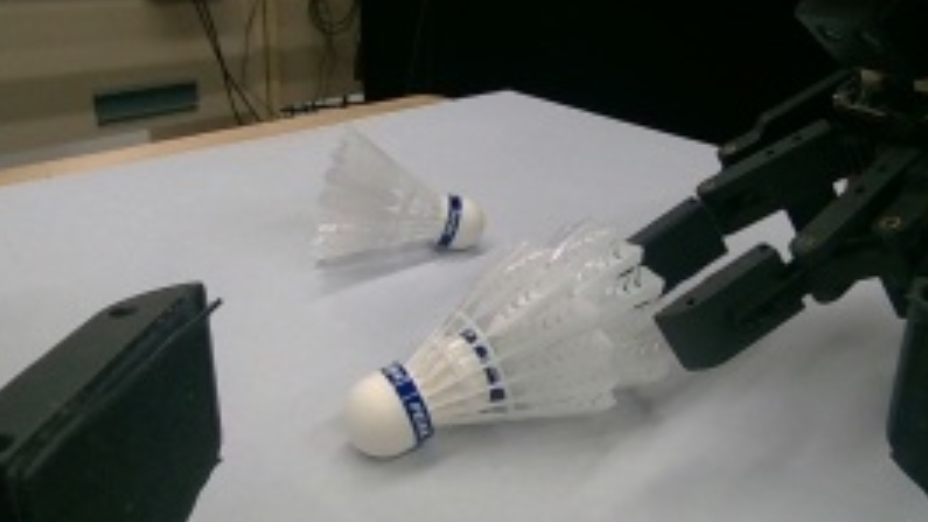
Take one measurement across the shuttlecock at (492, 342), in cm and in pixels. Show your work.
Physical size ≈ 9.4 cm
Opposite edges: (376, 371), (658, 301)
Size in pixels = √((658 - 376)² + (371 - 301)²) = 291 px
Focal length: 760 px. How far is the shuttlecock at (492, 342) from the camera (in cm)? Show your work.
Distance from the camera = focal length · physical size / size in pixels = 760 · 9.4 / 291 = 24.5 cm
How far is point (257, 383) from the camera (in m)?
0.27
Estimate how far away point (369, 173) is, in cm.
34.2
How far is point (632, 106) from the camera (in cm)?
137.0
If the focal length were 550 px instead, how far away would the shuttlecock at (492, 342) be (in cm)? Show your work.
Distance from the camera = focal length · physical size / size in pixels = 550 · 9.4 / 291 = 17.8 cm
